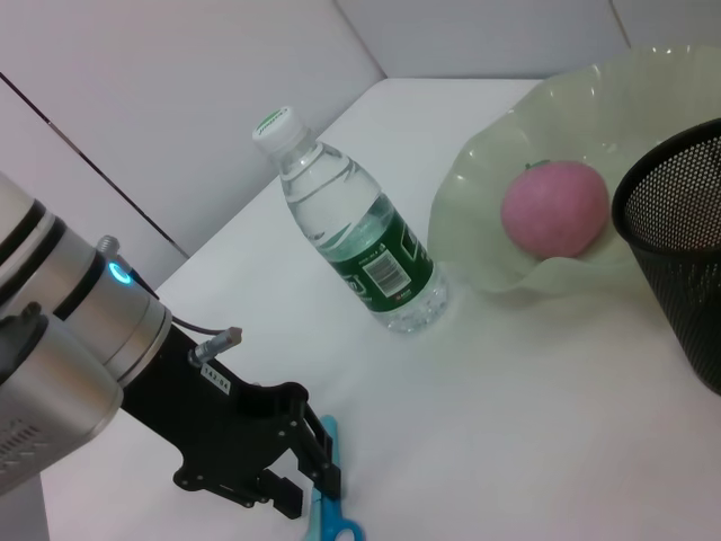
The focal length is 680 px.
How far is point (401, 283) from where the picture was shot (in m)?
0.462

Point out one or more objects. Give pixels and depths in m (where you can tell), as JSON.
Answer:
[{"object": "black mesh pen holder", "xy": [676, 247]}, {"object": "pink peach", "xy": [553, 207], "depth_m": 0.418}, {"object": "bottle", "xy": [357, 242], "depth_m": 0.442}]

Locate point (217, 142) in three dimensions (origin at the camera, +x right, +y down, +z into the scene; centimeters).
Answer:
(-18.7, -16.1, 85.2)

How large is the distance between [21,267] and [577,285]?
0.953 feet

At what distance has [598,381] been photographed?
37.0cm

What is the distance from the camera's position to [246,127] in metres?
0.859

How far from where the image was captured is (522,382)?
0.399m

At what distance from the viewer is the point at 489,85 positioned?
703mm

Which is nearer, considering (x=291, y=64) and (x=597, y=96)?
(x=597, y=96)

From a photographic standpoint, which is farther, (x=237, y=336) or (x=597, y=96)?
(x=597, y=96)

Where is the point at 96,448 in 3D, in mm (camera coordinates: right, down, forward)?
(-251, 163, 636)

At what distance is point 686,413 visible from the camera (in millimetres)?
328

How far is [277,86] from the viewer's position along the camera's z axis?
85.4cm

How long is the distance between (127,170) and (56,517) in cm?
40.5

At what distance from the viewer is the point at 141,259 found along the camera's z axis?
0.852 metres

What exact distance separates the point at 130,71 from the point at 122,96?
3.0 centimetres

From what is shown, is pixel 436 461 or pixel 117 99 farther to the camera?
pixel 117 99

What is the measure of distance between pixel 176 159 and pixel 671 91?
0.579 m
